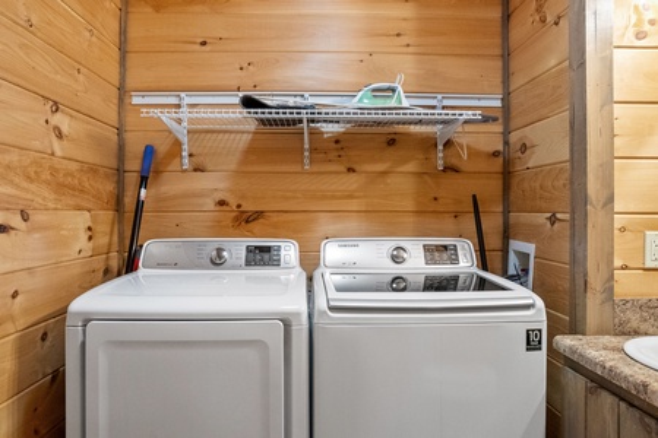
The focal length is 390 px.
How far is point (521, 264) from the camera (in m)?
1.604
